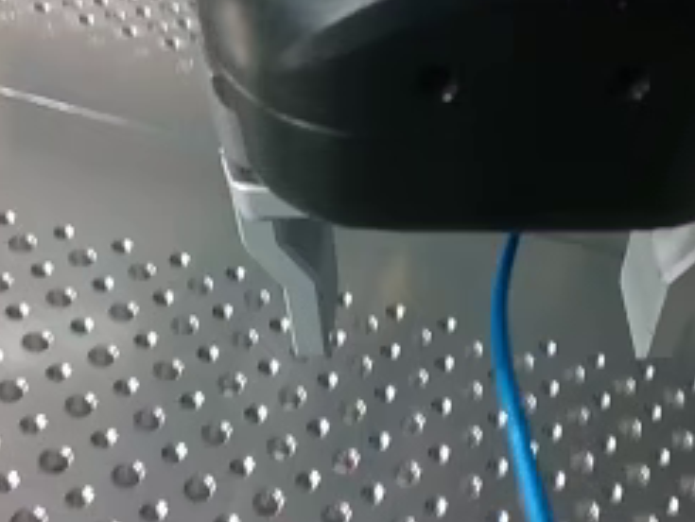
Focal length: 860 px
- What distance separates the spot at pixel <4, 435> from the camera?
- 0.251 meters
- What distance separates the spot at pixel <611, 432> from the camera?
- 0.296 meters
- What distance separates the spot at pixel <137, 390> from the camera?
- 0.271 meters
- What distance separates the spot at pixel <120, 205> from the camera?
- 0.329 meters
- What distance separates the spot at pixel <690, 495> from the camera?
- 0.283 meters
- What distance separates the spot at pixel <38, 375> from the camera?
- 0.268 meters
